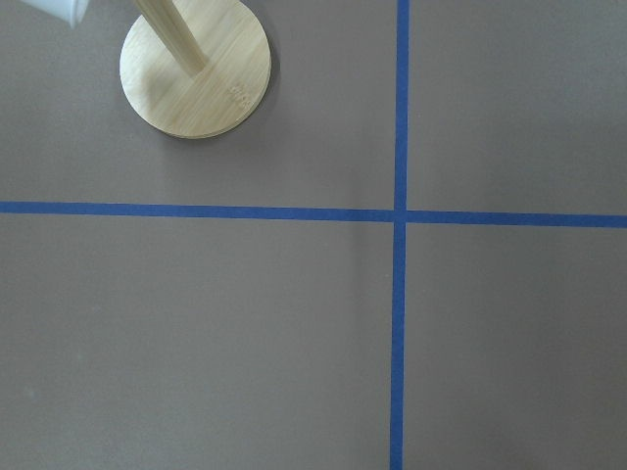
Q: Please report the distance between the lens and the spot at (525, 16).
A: ~38.1 centimetres
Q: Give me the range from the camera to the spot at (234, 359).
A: ~37.4 centimetres
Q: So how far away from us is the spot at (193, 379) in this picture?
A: ~37.4 centimetres
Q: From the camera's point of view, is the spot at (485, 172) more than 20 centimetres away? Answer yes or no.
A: yes
